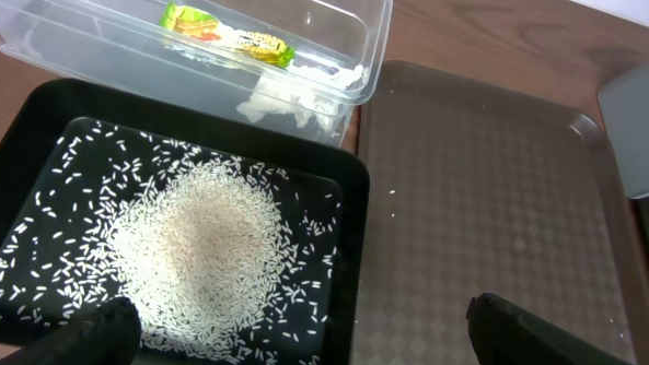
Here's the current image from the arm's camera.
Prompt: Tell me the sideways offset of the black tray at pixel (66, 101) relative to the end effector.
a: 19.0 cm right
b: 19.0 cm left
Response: b

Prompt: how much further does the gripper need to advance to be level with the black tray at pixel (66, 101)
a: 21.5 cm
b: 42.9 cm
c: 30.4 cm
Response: a

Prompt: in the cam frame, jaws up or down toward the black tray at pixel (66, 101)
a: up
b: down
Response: a

